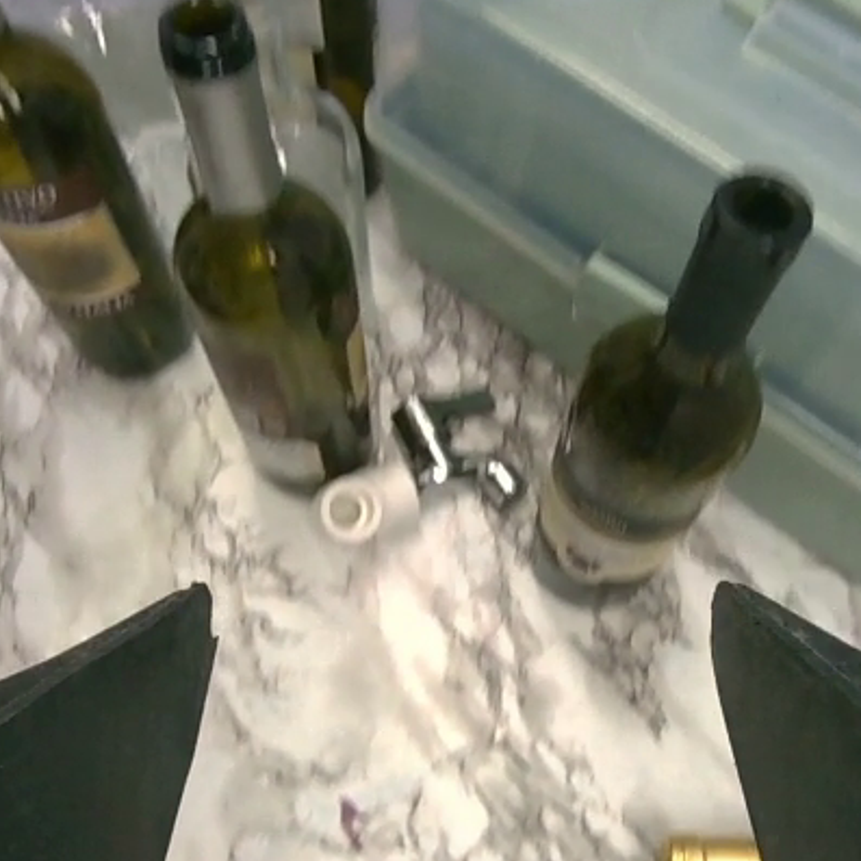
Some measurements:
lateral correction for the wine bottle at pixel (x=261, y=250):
Left
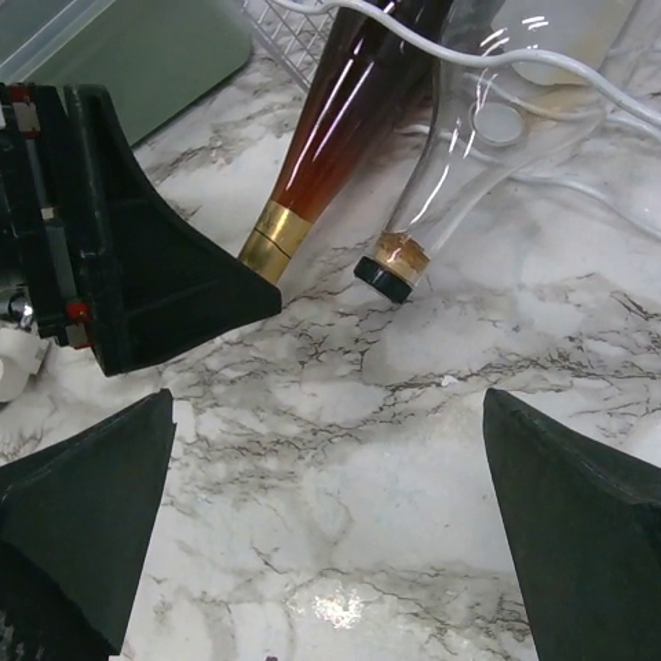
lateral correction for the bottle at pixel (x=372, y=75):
Right
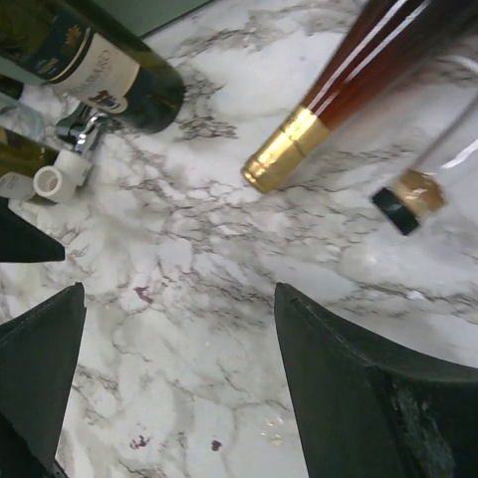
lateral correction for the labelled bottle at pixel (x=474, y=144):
Right
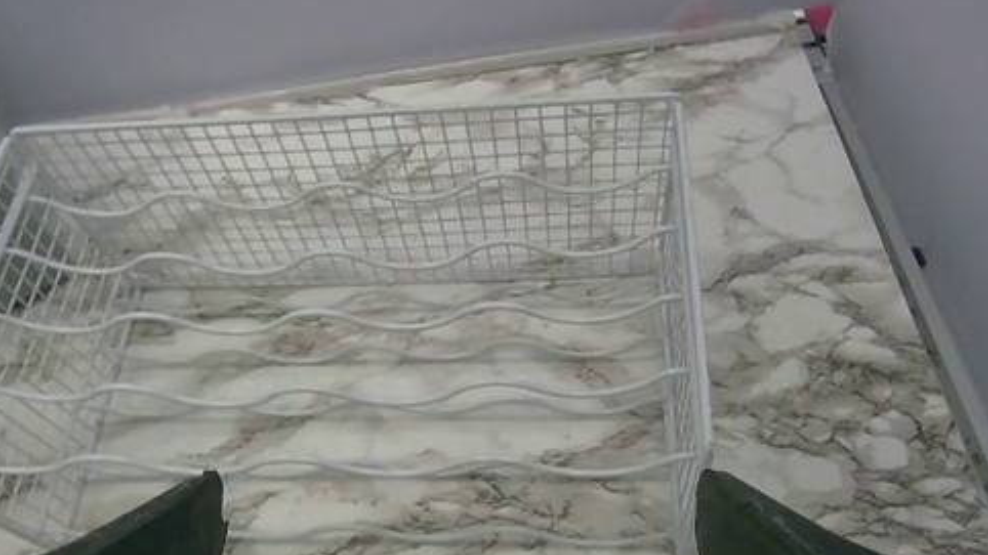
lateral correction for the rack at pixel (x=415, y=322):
Left
